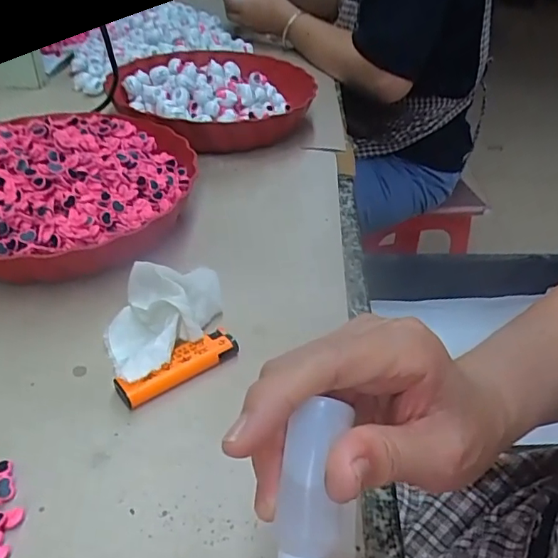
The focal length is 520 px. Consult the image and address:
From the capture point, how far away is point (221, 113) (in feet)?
2.044

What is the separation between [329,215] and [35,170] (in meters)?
0.259

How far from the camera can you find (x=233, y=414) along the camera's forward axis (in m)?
0.320

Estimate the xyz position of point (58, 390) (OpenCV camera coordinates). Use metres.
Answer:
(-0.140, 0.071, 0.329)

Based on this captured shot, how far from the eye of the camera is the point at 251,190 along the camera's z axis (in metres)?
0.506

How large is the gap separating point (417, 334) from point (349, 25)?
88.2 centimetres

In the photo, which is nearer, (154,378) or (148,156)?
(154,378)

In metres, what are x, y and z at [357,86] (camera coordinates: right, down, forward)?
(0.125, -0.307, 0.822)

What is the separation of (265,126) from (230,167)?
0.190 ft

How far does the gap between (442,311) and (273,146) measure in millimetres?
356

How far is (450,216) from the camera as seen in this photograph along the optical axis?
3.803ft

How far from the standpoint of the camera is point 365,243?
112.5 centimetres

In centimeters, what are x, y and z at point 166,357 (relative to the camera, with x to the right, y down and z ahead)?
(-7.1, 5.0, 32.7)

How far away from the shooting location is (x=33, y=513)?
0.877 ft

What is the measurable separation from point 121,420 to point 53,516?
62 mm

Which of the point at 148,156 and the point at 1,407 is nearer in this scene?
the point at 1,407

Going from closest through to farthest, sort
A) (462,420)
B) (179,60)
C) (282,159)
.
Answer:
(462,420) < (282,159) < (179,60)

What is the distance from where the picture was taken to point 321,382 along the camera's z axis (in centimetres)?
17.5

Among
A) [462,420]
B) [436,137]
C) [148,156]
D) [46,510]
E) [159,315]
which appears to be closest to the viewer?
[462,420]

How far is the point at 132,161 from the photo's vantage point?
467 millimetres

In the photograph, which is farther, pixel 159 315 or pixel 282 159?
pixel 282 159

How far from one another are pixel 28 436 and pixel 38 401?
2.5cm

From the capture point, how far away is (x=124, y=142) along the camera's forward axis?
48.5 centimetres
